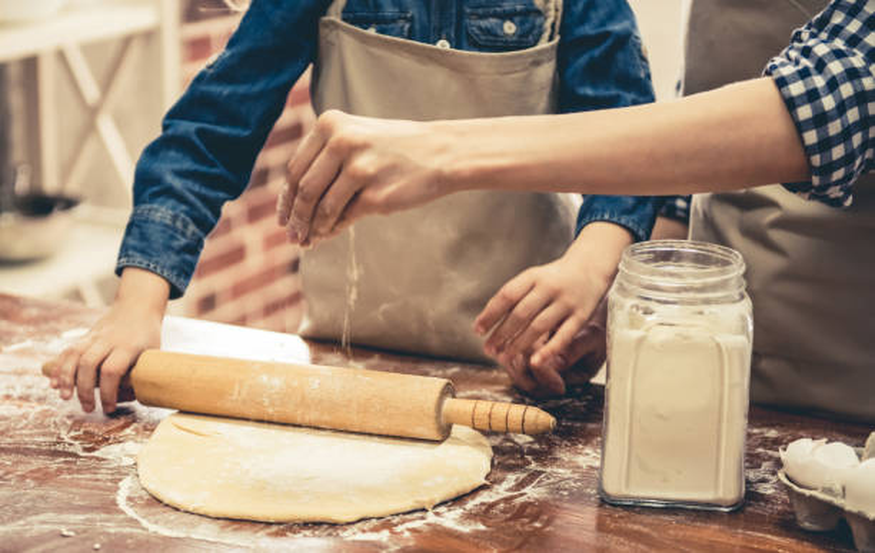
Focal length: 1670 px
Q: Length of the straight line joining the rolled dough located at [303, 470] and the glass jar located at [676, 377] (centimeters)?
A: 28.3 cm
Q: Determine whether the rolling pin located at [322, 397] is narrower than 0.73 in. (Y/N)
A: N
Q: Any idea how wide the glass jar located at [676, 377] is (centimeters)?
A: 9.6 cm
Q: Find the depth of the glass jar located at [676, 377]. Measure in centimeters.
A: 112.8 cm
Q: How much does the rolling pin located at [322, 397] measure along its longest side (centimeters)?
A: 39.3 cm
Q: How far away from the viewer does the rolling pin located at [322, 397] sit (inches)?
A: 50.1 in
